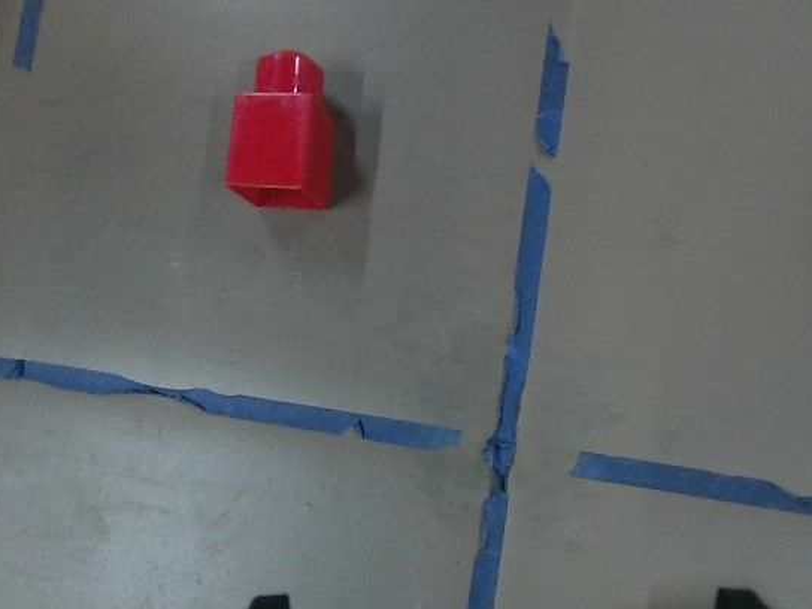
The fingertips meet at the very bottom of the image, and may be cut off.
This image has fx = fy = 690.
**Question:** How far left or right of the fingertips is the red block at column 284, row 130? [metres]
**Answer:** 0.073m left.

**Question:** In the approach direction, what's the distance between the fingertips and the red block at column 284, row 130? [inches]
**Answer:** 4.5in.

